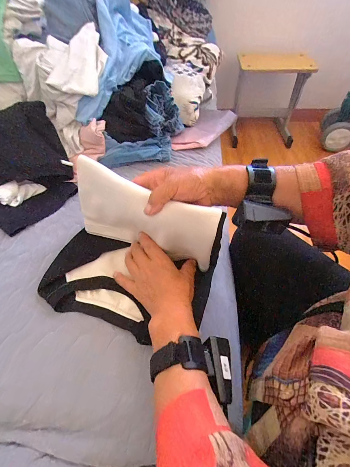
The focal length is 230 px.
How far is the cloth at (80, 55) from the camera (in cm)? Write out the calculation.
Opposite edges: (93, 22), (65, 93)
Physical size ≈ 16.5 cm
Apparent size = sqrt((93 - 65)^2 + (93 - 22)^2) = 76 px
Depth = focal length * physical size / apparent size = 230 * 16.5 / 76 = 49.9 cm
